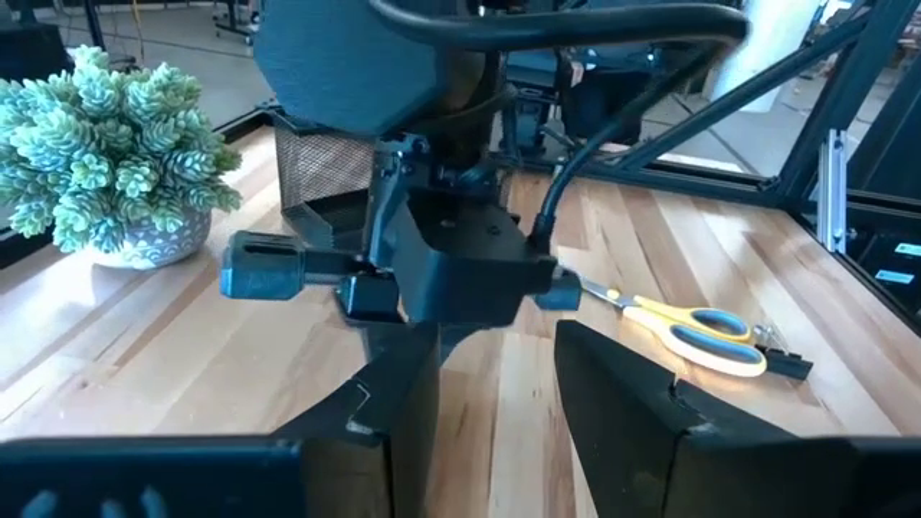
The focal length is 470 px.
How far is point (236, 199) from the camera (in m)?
0.341
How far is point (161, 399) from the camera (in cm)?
25.7
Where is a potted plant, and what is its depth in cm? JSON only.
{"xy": [117, 158], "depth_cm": 28.7}
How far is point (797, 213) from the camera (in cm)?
60.3
